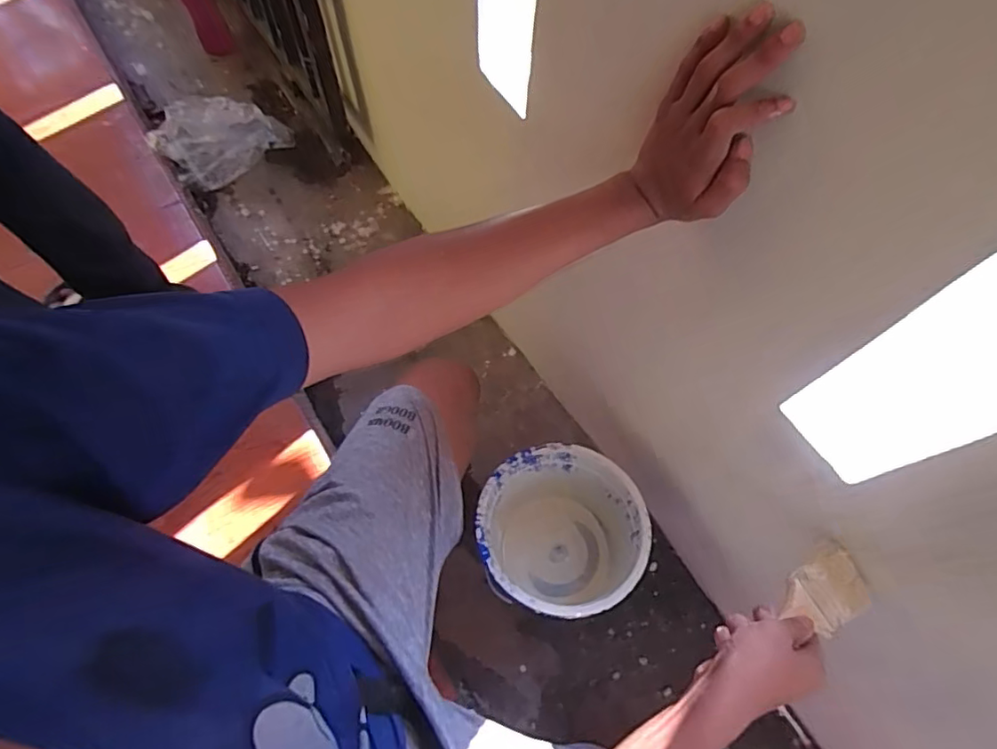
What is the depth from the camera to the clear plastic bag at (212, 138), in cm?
128.6
